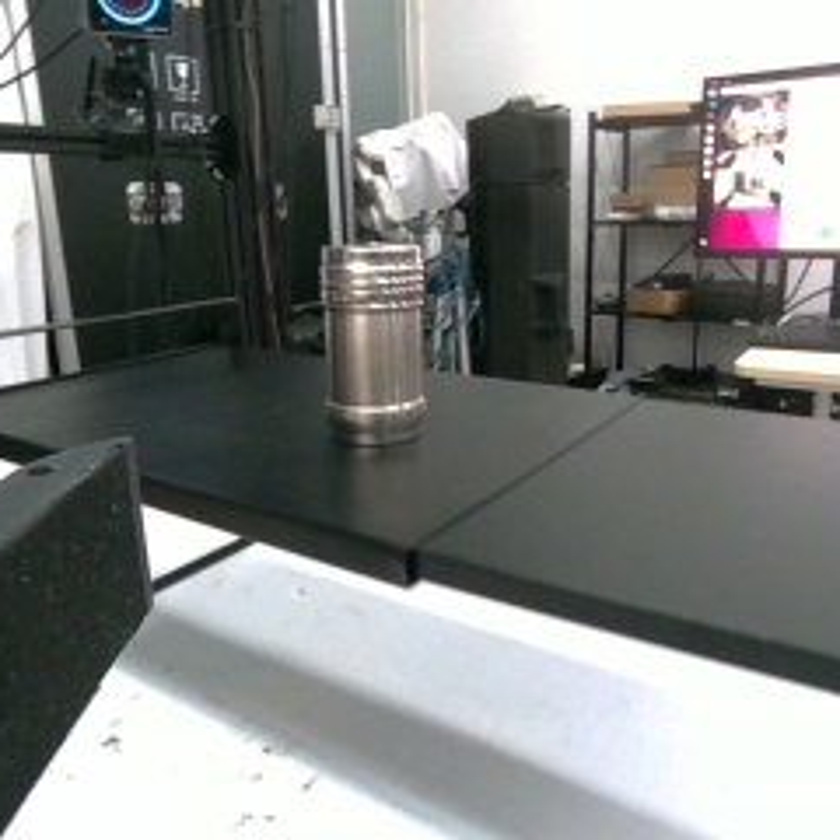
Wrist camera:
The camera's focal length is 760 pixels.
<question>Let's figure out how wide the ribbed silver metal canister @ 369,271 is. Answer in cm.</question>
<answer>4 cm</answer>
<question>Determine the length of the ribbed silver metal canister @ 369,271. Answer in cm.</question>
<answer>8 cm</answer>
